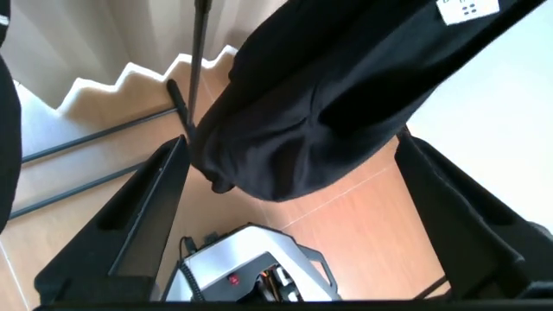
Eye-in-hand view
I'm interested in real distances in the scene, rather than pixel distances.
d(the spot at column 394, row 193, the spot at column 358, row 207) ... 22 cm
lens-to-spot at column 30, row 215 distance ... 92 cm
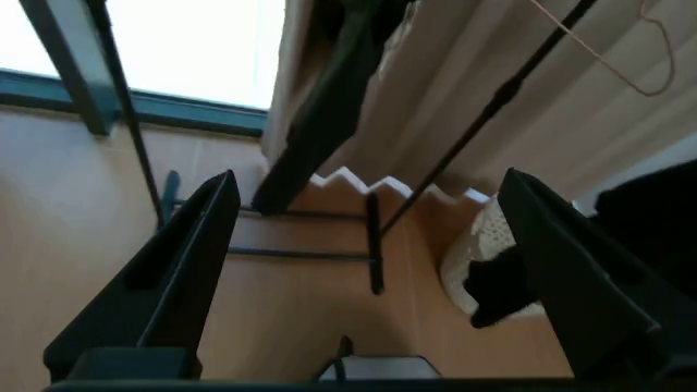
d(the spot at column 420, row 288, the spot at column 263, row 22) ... 104 cm
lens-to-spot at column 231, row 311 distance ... 110 cm
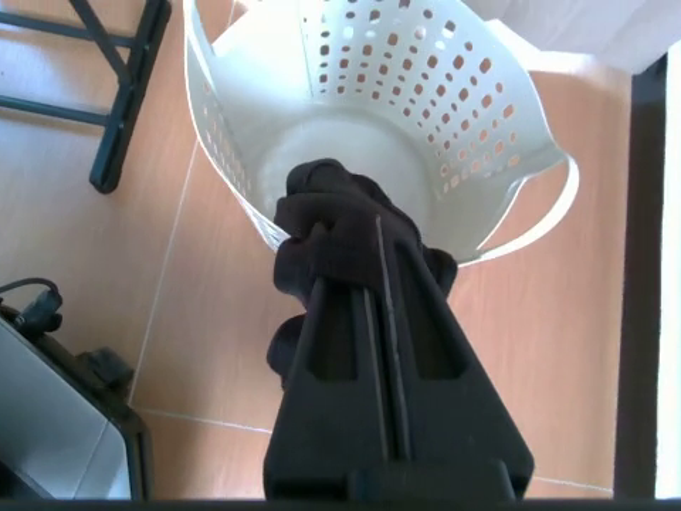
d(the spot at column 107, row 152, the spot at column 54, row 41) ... 22 cm
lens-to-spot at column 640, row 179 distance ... 74 cm
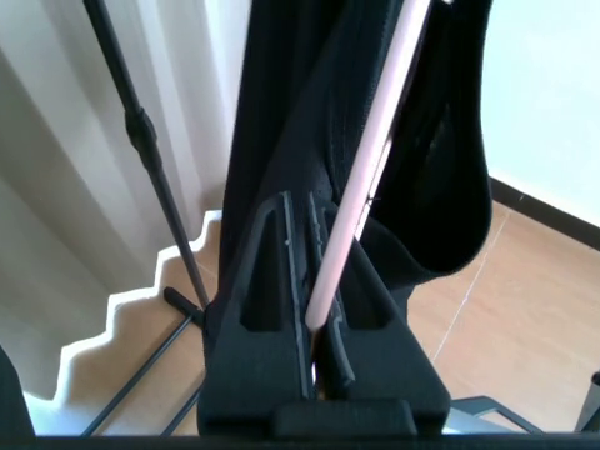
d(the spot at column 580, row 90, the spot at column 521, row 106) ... 14 cm
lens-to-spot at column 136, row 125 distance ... 47 cm
